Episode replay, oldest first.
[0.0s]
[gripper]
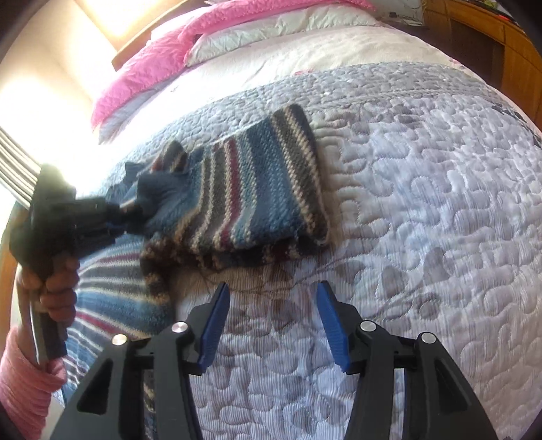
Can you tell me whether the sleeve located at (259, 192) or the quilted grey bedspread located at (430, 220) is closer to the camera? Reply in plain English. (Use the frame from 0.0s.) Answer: The quilted grey bedspread is closer to the camera.
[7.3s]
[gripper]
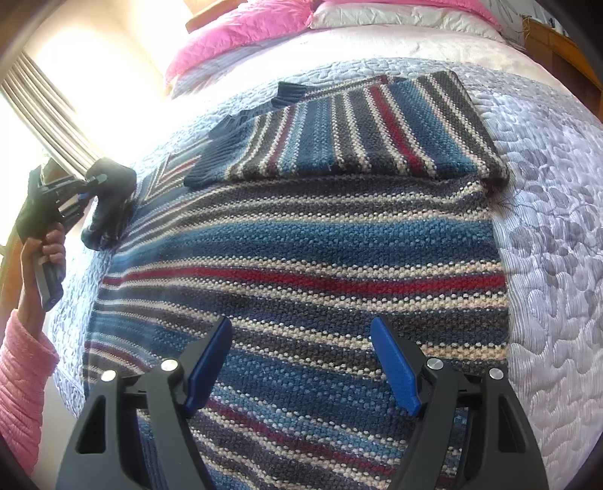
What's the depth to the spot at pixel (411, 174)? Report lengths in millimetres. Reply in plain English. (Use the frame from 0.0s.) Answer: Estimated at 146 millimeters.
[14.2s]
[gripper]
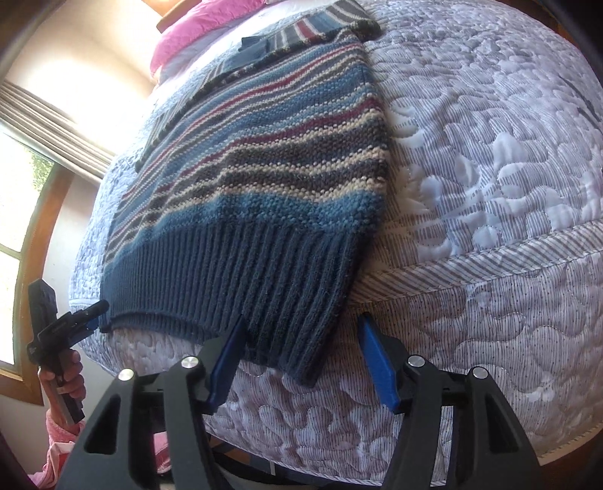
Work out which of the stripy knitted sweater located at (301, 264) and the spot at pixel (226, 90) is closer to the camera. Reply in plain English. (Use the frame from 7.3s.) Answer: Looks like the stripy knitted sweater located at (301, 264).
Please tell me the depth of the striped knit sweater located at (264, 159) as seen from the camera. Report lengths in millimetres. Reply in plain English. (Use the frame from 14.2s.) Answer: About 151 millimeters from the camera.
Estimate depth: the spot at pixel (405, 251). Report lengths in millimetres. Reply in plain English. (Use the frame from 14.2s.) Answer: It's roughly 106 millimeters from the lens.
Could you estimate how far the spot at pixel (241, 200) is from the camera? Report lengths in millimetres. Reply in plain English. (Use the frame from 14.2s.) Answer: Approximately 149 millimeters.
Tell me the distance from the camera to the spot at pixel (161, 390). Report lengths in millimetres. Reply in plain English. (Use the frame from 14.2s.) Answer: 60 millimeters or so.
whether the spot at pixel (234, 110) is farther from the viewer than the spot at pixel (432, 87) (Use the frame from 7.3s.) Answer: Yep.
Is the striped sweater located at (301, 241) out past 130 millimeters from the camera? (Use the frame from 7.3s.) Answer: Yep.
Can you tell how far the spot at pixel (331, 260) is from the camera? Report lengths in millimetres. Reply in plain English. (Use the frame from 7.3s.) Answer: Looks like 150 millimeters.
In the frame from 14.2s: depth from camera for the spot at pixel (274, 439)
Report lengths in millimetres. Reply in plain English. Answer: Roughly 119 millimeters from the viewpoint.
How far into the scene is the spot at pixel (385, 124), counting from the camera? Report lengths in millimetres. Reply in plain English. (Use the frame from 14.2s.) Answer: 108 millimeters or so.
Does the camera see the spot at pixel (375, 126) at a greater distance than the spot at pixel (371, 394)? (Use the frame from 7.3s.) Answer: Yep.
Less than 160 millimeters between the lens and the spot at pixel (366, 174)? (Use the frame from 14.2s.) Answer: Yep.
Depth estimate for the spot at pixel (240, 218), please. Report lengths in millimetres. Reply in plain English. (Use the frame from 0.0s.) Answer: The camera is 172 millimeters from the spot at pixel (240, 218).
